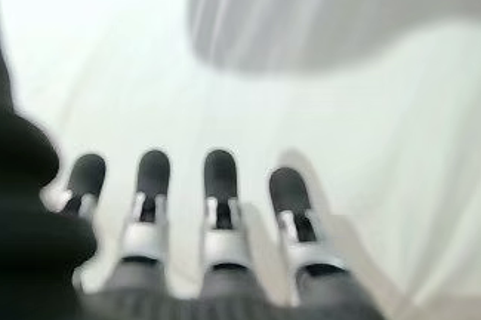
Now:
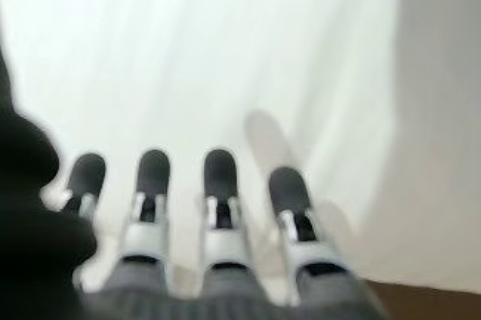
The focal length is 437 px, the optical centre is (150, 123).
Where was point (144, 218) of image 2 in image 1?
on the gripper
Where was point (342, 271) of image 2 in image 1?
on the gripper
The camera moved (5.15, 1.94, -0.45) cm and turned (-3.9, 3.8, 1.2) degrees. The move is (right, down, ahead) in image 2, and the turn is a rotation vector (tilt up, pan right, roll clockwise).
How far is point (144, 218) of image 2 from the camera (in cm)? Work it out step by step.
Match in image 1: it moves with the camera, so can't triangulate
Depth ≈ 12.7 cm
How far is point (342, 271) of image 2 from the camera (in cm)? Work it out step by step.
Match in image 1: it moves with the camera, so can't triangulate
Depth ≈ 10.3 cm
